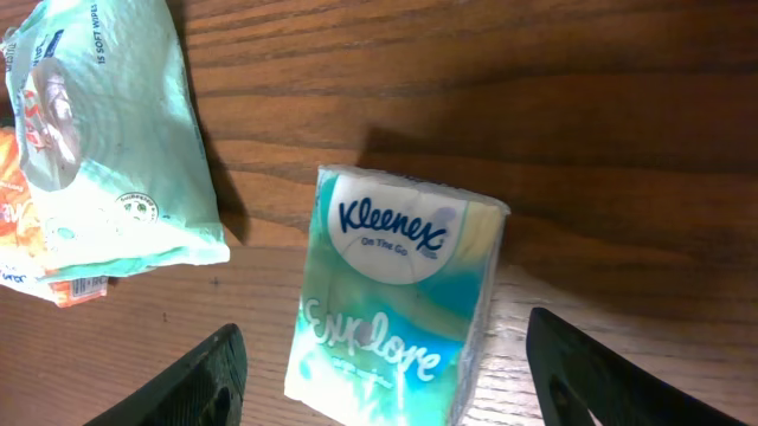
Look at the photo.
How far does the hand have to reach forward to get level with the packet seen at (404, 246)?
12 millimeters.
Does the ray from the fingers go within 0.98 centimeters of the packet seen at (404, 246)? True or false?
False.
